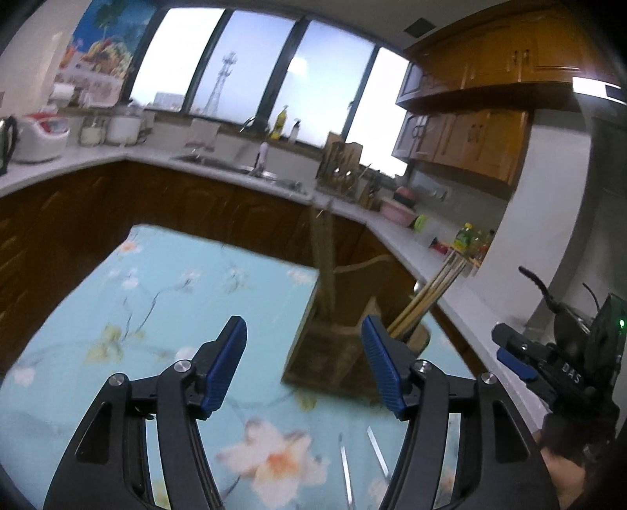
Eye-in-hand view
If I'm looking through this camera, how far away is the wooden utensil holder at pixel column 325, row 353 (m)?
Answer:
approximately 0.257 m
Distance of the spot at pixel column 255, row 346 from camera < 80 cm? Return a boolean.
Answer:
true
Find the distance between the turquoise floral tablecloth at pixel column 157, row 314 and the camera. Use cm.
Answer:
approximately 30.1 cm
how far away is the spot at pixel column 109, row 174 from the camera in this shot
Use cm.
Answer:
approximately 91.0 cm
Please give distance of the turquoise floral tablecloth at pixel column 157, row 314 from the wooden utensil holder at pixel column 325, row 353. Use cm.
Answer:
approximately 24.3 cm
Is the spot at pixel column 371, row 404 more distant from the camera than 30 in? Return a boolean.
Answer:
false
